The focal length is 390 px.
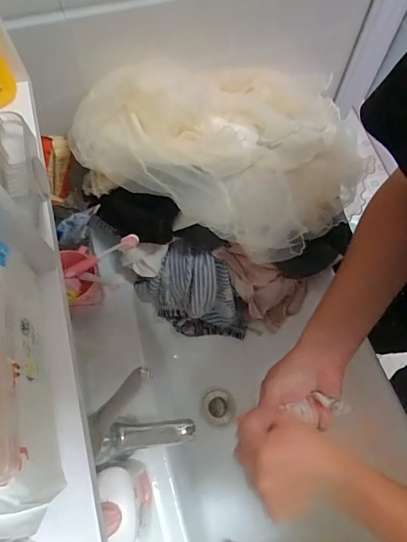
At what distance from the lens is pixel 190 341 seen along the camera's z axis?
0.746 meters

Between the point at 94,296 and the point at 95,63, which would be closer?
the point at 95,63

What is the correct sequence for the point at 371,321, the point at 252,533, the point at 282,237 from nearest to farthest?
the point at 371,321 < the point at 282,237 < the point at 252,533

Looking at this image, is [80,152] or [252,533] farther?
[252,533]

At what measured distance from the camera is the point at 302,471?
0.407m

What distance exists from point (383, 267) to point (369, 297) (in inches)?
1.52

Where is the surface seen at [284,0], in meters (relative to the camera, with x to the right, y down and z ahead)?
(0.109, -0.363, 0.489)

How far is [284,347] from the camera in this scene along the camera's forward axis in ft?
2.494

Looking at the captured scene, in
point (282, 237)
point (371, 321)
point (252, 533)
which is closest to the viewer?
point (371, 321)

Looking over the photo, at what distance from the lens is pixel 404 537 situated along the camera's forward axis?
14.65 inches

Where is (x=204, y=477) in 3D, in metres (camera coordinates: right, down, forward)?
(0.002, 0.350, 0.703)

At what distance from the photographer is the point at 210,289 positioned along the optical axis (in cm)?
65.7

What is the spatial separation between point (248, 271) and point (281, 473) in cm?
29.6

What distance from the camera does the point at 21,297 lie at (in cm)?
26.0

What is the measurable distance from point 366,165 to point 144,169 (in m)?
0.326

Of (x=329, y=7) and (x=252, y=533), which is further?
(x=252, y=533)

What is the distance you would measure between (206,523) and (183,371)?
238 millimetres

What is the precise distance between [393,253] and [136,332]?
17.79 inches

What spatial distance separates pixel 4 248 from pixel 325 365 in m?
0.369

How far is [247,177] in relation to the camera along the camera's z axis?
1.716ft

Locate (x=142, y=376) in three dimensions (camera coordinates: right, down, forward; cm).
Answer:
(-6.7, 11.3, 44.3)

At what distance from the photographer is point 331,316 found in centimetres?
47.4

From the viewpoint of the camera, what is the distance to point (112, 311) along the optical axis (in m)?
0.697
